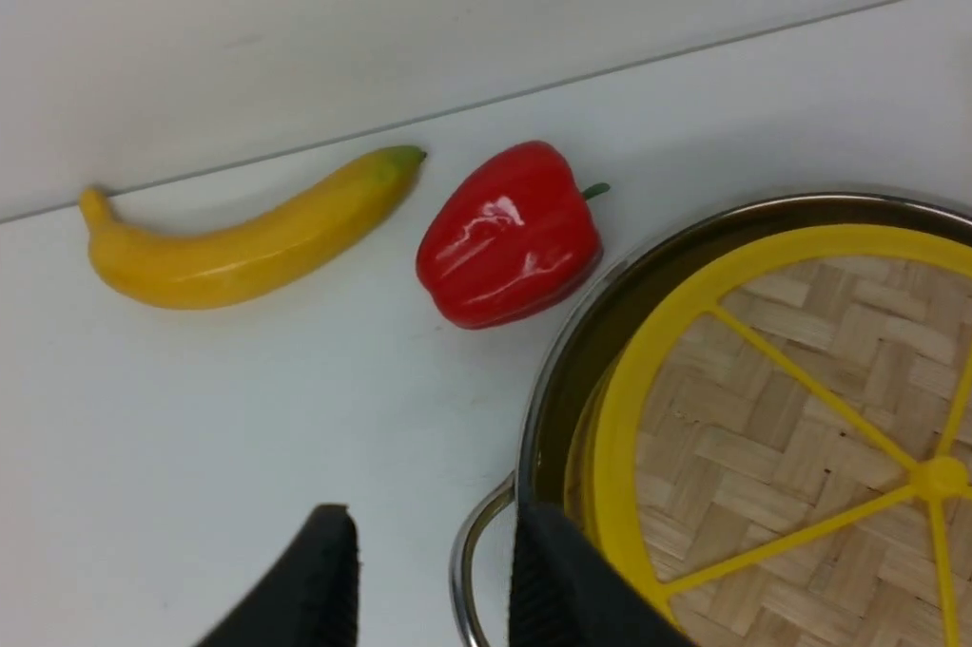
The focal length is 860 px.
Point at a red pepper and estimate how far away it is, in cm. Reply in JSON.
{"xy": [511, 245], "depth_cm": 39.6}
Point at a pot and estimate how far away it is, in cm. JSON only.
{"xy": [633, 286], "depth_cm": 38.1}
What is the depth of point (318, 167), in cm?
48.5
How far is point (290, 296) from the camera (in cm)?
46.1
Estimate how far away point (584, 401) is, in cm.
36.8
